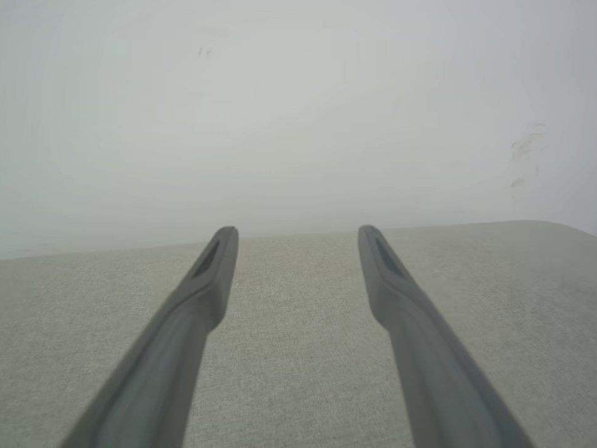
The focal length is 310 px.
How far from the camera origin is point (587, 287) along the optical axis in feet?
1.192

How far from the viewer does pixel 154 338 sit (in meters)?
0.070

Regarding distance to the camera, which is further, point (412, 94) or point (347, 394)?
point (412, 94)

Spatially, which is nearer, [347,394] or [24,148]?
[347,394]

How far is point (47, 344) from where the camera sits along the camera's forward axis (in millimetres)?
260

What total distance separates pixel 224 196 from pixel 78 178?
9.76 inches

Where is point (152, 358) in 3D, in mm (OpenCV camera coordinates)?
(-31, 29, 66)

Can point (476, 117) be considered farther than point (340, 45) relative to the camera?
Yes

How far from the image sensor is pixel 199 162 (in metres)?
0.559

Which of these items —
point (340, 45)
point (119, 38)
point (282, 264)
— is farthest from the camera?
point (340, 45)

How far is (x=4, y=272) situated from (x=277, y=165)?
42.2cm

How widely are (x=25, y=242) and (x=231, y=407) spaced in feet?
1.890

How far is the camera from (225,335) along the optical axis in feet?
0.907

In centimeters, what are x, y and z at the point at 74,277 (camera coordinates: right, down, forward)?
(-25.5, 6.0, 35.2)

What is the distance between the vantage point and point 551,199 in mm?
803

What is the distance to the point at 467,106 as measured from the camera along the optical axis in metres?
0.624

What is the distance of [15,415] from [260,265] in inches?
9.56

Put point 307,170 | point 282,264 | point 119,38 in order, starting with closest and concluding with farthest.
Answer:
point 282,264 → point 119,38 → point 307,170

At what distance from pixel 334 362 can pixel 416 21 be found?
58.9 cm

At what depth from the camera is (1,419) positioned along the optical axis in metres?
0.202

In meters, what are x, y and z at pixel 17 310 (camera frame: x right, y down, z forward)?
(-0.273, 0.084, 0.297)

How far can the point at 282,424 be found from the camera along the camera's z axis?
0.210 metres

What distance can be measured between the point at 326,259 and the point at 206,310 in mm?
324
